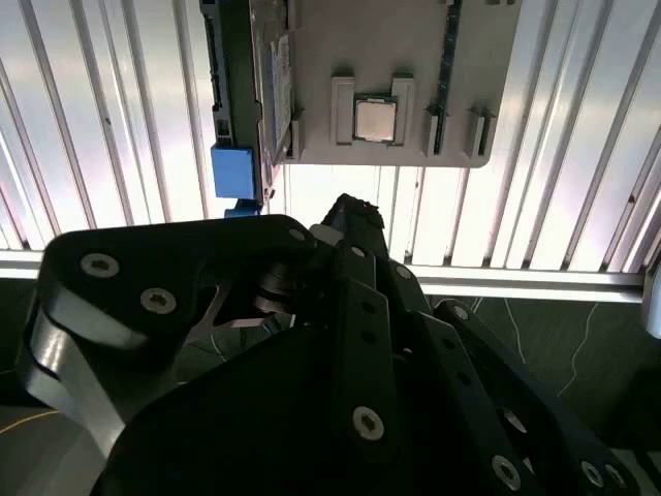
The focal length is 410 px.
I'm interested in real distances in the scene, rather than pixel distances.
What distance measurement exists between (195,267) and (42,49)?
1.185ft

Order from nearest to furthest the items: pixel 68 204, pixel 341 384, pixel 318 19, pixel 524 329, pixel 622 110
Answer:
pixel 341 384 < pixel 318 19 < pixel 622 110 < pixel 68 204 < pixel 524 329

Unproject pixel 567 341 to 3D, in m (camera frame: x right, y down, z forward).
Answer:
(0.883, 0.353, 1.501)

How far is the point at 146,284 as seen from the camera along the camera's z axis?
0.074 metres

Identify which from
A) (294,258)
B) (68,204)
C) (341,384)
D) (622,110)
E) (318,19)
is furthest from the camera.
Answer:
(68,204)

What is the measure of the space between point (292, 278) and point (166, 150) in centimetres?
30.8

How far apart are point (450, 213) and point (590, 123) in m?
0.136

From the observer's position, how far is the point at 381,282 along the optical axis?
12.4cm

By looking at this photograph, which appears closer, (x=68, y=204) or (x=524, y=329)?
(x=68, y=204)

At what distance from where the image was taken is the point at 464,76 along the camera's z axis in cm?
32.0

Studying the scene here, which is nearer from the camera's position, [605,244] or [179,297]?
[179,297]

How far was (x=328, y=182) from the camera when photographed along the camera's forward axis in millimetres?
380

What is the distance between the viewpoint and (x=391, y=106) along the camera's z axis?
1.061 ft

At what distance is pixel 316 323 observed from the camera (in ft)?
0.330

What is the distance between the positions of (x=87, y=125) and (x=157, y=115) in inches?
2.62

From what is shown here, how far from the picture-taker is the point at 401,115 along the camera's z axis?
12.97 inches

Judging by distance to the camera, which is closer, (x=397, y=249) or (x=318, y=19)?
(x=318, y=19)

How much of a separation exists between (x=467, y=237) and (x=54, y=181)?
0.403 m

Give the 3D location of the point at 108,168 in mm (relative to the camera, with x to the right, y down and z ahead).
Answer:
(-205, -72, 381)

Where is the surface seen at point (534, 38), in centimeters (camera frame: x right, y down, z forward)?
(15.9, -16.0, 31.3)

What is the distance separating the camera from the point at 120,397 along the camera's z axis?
2.60 inches

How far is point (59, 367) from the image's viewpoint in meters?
0.074

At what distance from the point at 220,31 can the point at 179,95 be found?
0.186m
